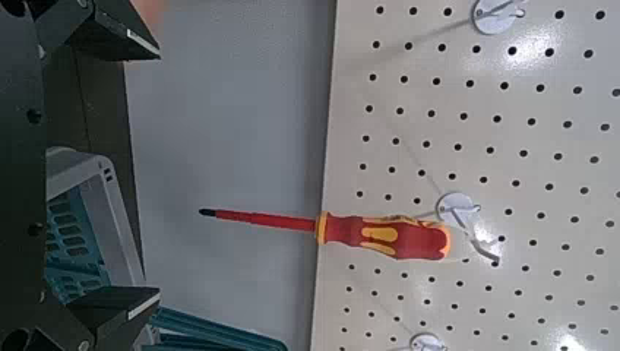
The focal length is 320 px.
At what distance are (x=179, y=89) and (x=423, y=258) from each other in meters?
0.321

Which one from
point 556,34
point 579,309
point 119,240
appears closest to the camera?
point 119,240

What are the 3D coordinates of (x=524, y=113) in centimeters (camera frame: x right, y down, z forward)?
(19.0, -5.9, 28.2)

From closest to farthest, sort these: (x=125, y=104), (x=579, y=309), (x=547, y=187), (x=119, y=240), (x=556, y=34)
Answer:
1. (x=119, y=240)
2. (x=556, y=34)
3. (x=547, y=187)
4. (x=579, y=309)
5. (x=125, y=104)

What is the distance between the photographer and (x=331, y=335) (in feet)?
1.274

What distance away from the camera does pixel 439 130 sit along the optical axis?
0.984ft

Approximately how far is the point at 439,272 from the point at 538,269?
0.312 feet

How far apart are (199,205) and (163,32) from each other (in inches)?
8.22

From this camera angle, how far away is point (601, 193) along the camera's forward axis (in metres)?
0.287

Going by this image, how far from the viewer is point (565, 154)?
0.284 m

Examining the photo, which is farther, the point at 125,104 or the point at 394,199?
the point at 125,104

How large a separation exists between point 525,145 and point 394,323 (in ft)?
0.776

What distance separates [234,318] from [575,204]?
16.84 inches

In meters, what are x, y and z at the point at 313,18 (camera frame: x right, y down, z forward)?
(0.002, -0.164, 0.321)

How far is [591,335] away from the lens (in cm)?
32.6

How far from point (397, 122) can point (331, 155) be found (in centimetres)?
7.3

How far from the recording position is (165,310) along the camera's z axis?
24.3cm

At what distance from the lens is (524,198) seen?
301 millimetres

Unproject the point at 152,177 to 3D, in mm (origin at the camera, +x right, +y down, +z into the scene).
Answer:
(-209, -2, 415)

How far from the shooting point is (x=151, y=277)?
0.463 metres

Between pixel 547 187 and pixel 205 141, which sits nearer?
pixel 547 187

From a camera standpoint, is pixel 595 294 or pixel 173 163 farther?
pixel 173 163

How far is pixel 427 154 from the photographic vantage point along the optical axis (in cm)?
30.8
